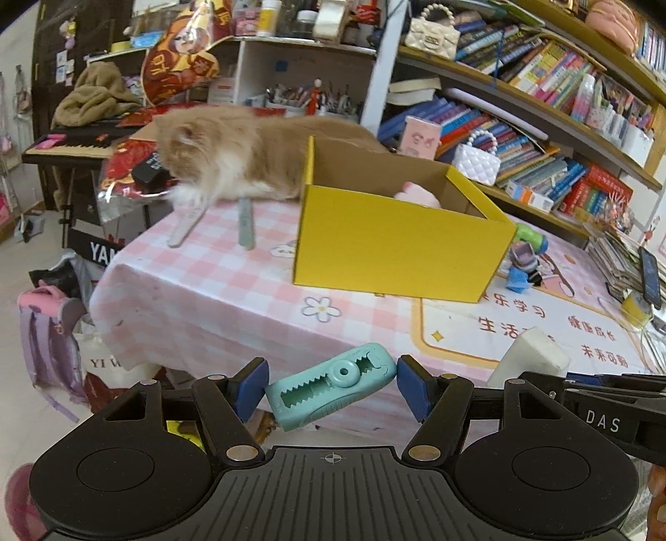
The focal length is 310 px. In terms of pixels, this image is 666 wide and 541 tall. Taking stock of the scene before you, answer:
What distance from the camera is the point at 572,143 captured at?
0.684 m

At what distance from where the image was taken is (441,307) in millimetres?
355

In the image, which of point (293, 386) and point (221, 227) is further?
point (221, 227)

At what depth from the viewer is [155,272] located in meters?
0.307

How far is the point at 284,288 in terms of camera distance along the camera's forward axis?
0.329 meters

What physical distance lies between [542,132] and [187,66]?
0.996m

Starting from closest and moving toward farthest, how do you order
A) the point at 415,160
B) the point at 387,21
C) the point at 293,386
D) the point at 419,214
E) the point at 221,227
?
the point at 293,386
the point at 419,214
the point at 221,227
the point at 415,160
the point at 387,21

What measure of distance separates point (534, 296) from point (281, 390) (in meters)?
0.452

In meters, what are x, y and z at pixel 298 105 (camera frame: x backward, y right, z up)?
(-0.823, -0.110, 0.549)

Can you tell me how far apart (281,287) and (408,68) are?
0.722 metres

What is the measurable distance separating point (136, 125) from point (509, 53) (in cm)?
101.1

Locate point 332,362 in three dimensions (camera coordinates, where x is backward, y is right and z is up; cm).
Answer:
(-13.7, -0.1, -3.4)

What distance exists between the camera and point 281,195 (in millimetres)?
478

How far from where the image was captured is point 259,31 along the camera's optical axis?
2.069 ft

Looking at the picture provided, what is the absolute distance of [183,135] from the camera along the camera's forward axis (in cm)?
36.9

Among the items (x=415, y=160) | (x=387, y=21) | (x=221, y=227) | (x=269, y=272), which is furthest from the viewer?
(x=387, y=21)

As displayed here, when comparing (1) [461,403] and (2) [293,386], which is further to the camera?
(2) [293,386]

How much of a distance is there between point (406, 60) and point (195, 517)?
92.4 centimetres

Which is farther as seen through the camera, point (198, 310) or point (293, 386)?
point (198, 310)

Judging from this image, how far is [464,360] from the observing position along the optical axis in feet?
0.971

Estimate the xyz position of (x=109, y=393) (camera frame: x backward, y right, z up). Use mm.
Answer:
(-695, -658, -312)

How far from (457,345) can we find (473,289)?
8.6 centimetres

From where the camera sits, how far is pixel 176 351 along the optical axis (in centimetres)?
36.9
